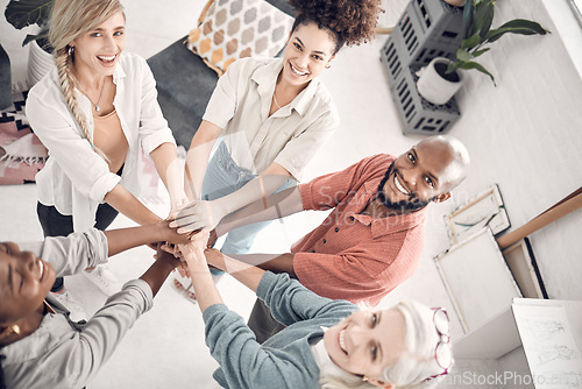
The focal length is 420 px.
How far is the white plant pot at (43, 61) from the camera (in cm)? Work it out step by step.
Edge pixels: (32, 41), (32, 86)
Physical size ≈ 25.4 cm
Size in pixels = 86 − 41 = 45 px
Depth = focal length × physical size ÷ size in pixels = 420 × 25.4 ÷ 45 = 237.1 cm
